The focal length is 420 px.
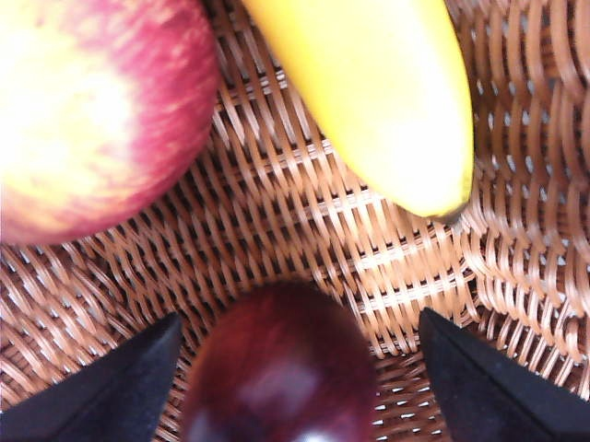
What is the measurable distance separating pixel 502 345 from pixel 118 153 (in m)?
0.132

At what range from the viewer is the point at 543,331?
126 mm

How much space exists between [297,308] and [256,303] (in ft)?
0.050

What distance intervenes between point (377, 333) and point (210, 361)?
0.073m

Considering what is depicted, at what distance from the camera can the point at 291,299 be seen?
0.147 meters

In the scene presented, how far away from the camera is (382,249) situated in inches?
6.22

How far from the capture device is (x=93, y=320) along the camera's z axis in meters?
0.167

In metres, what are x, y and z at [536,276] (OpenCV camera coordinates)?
(0.067, 0.016, 0.120)

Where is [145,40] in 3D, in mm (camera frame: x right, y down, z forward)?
(-32, -37, 86)

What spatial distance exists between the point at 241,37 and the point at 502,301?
0.122 meters

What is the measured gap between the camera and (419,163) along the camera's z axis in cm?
11.0

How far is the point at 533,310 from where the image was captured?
0.126 meters

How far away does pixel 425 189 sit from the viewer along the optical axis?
0.113m

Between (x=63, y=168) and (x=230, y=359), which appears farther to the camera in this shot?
(x=230, y=359)

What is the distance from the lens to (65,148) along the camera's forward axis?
3.22 inches

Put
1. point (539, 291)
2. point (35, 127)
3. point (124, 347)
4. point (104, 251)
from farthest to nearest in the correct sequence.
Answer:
point (104, 251) > point (539, 291) > point (124, 347) > point (35, 127)

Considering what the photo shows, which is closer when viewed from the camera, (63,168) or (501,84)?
(63,168)
